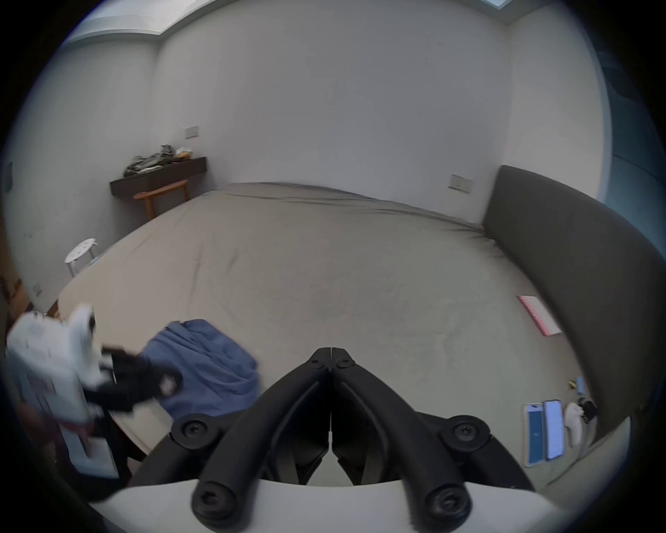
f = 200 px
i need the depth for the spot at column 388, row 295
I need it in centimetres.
49.9 cm from the camera.

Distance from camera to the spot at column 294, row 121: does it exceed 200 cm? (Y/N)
N

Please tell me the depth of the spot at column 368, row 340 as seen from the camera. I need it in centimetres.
It's about 38.1 cm away.

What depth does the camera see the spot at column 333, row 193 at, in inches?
48.4 in or so.

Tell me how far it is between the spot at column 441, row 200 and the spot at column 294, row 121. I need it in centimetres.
Roughly 114.5 cm in a straight line.

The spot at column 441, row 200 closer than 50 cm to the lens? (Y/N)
N

